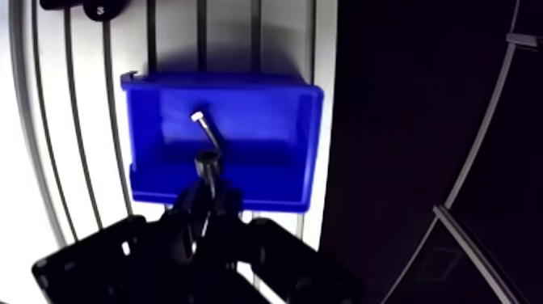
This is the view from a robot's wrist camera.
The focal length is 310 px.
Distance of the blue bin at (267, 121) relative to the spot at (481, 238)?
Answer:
153.6 cm
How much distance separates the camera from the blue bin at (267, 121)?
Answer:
29.6 cm
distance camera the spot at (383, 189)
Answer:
138.9 cm
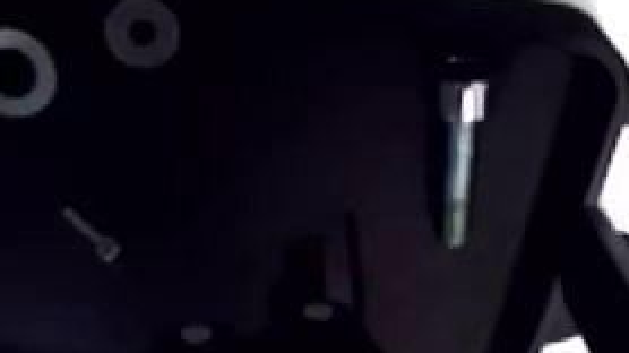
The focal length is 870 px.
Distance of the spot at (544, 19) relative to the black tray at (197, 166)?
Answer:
9.0 cm
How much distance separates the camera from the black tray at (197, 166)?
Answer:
21.3 cm
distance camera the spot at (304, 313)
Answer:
13.6 cm
